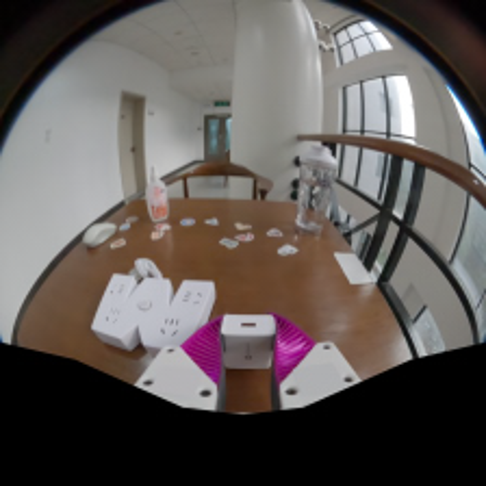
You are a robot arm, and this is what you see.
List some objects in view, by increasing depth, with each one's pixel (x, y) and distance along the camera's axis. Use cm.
white power strip: [324, 372], 6.8 cm
white power strip: [174, 376], 6.9 cm
white power strip: [248, 339], 13.0 cm
white power strip: [126, 304], 19.5 cm
white power strip: [194, 302], 21.2 cm
white card: [352, 267], 33.0 cm
clear plastic water bottle: [317, 168], 35.2 cm
white computer mouse: [98, 233], 35.7 cm
small sticker: [287, 250], 37.8 cm
small sticker: [231, 244], 39.1 cm
small sticker: [248, 237], 42.0 cm
brown wooden chair: [261, 187], 81.6 cm

